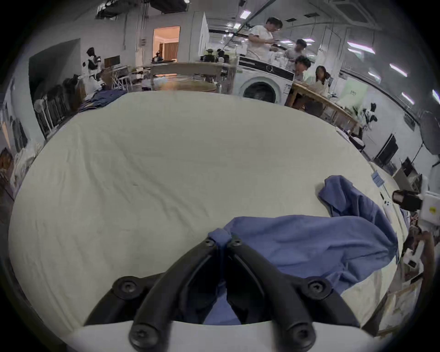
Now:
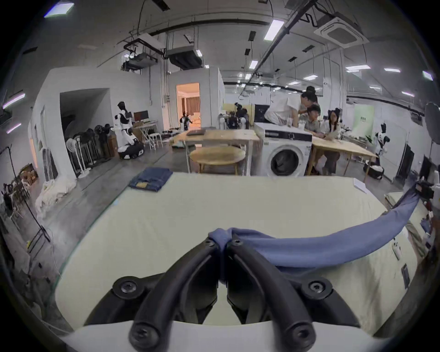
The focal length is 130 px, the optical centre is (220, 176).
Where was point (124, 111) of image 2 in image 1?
[92, 57]
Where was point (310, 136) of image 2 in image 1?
[291, 75]
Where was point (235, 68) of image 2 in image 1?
[224, 18]
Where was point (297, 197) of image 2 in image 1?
[267, 113]
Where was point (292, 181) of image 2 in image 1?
[265, 105]
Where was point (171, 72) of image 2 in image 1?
[150, 15]
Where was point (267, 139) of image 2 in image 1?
[241, 67]
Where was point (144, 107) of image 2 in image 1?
[117, 52]
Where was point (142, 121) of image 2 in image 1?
[112, 67]
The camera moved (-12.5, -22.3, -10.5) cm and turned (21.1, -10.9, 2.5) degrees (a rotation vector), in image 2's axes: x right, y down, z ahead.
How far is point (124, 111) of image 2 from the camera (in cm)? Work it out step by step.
Same point in image 1: (92, 57)
Lens distortion: too large to triangulate
Depth ≈ 239.3 cm
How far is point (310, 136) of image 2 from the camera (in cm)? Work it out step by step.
Same point in image 1: (291, 75)
Lens distortion: too large to triangulate
Depth ≈ 115.7 cm
